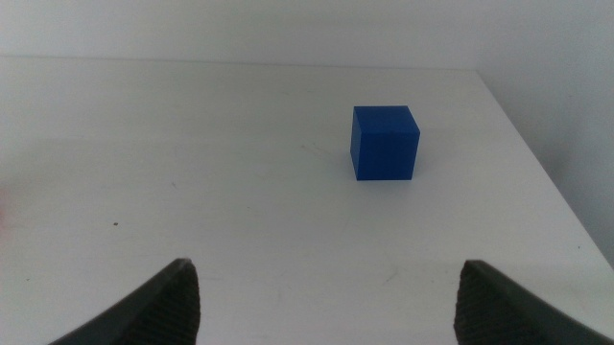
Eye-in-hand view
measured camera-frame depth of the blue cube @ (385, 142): 14.8 inches
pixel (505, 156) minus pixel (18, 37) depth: -7.7 inches
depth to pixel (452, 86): 22.5 inches
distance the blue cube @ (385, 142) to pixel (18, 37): 22.5 inches
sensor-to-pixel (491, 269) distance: 4.3 inches
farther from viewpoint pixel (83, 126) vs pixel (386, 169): pixel (83, 126)
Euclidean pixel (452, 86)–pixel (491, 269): 19.9 inches
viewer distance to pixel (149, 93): 21.4 inches
